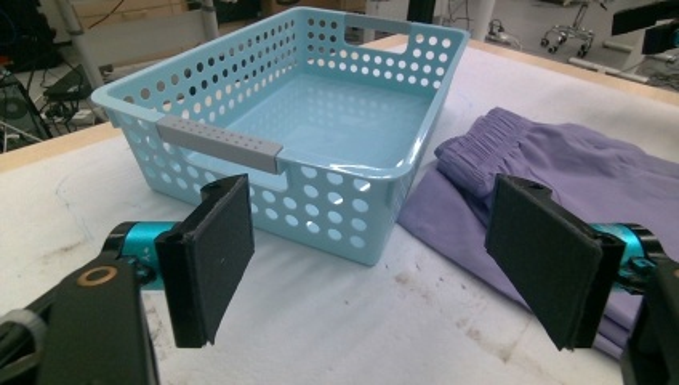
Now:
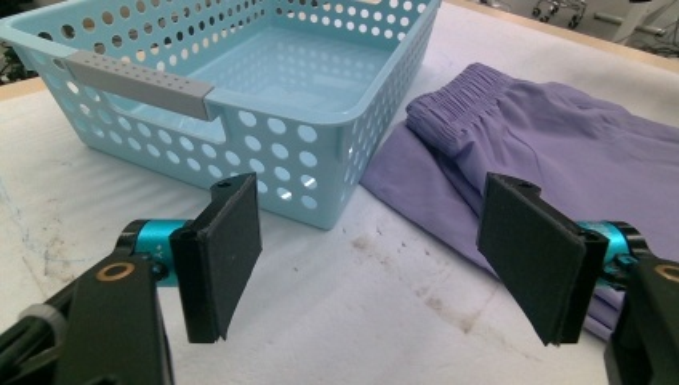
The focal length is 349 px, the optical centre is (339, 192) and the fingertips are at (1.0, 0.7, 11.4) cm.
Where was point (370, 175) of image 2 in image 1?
[407, 215]
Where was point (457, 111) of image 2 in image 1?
[482, 155]
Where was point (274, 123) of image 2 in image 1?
[332, 176]
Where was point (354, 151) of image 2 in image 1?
[398, 197]
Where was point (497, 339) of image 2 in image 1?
[534, 368]
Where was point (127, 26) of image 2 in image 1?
[188, 85]
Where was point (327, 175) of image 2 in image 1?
[376, 219]
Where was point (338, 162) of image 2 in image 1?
[388, 209]
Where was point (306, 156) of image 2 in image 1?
[359, 203]
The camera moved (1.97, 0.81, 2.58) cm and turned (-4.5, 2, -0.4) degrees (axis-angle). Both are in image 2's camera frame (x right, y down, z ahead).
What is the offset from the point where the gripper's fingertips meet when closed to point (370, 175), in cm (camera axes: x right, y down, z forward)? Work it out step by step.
Match in image 1: (407, 215)
Lens distortion: small
Without the rotation = (407, 215) rotated by (4.5, -2, 0.4) degrees = (394, 188)
Disparity in x = 394 - 370 = 24 px
Pixels from centre = 394 - 339 = 55 px
Depth = (focal length * move right - pixels from centre * move ahead) / disparity = (349 * 1.97 - 55 * 2.58) / 24 = (687.53 - 141.9) / 24 = 545.63 / 24 = 22.7 cm
Right of the camera = (x - centre x) * depth / focal length = (370 - 339) * 22.7 / 349 = 2.0 cm
Down from the camera = (y - centre y) * depth / focal length = (175 - 192) * 22.7 / 349 = -1.1 cm
From the fingertips = (right, down, depth) - fingertips = (2.0, -1.1, 22.7) - (1.0, 0.7, 11.4) = (1.0, -1.8, 11.3) cm
Between the fingers? no
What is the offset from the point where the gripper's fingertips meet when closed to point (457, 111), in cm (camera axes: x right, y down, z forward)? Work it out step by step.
Match in image 1: (482, 155)
Lens distortion: small
Without the rotation = (482, 155) rotated by (4.5, -2, 0.4) degrees = (470, 129)
Disparity in y = 129 - 111 = 18 px
Pixels from centre = 129 - 192 = -63 px
Depth = (focal length * move down - pixels from centre * move ahead) / disparity = (349 * 0.81 - (-63) * 2.58) / 18 = (282.69 - (-162.54)) / 18 = 445.23 / 18 = 24.7 cm
Right of the camera = (x - centre x) * depth / focal length = (457 - 339) * 24.7 / 349 = 8.4 cm
Down from the camera = (y - centre y) * depth / focal length = (111 - 192) * 24.7 / 349 = -5.7 cm
From the fingertips = (right, down, depth) - fingertips = (8.4, -5.7, 24.7) - (1.0, 0.7, 11.4) = (7.4, -6.4, 13.3) cm
Between the fingers? no
